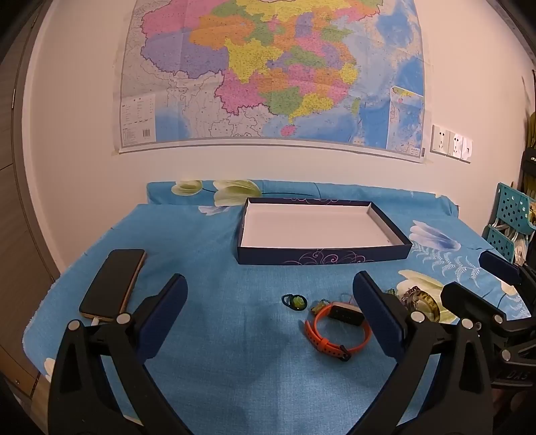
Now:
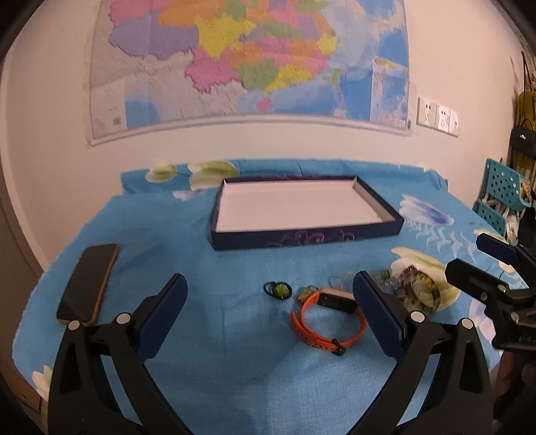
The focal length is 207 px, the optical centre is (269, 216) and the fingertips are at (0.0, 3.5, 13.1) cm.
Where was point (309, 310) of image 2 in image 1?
[322, 321]
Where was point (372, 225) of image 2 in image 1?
[383, 248]
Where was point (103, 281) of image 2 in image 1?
[130, 283]
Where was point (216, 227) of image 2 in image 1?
[241, 242]
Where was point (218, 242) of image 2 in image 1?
[242, 257]
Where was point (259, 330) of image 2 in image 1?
[276, 335]
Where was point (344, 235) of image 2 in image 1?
[356, 257]
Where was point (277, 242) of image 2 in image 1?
[295, 260]
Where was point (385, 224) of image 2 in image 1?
[394, 247]
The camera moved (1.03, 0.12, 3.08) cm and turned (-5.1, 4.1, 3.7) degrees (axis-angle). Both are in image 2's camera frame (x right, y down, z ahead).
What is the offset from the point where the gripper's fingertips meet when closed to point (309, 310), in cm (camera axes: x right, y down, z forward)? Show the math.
Match in image 1: (322, 321)
Lens distortion: too large to triangulate
Estimated depth ≈ 19.1 cm
Right of the camera ≈ 4.1 cm
Down from the camera ≈ 9.6 cm
From the fingertips = (right, down, depth) - fingertips = (4.1, 9.6, 19.1) - (0.0, 3.5, 13.1) = (4.1, 6.1, 6.0) cm
If I closed now, would that point be between the fingertips? no
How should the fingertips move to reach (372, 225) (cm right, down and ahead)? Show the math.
Match in image 1: (383, 248)
Lens distortion: too large to triangulate
Estimated depth ≈ 27.6 cm
Right of the camera ≈ 15.1 cm
Down from the camera ≈ 1.4 cm
From the fingertips = (right, down, depth) - fingertips = (15.1, 1.4, 27.6) - (0.0, 3.5, 13.1) = (15.1, -2.1, 14.5) cm
If I closed now, would that point be between the fingertips? no
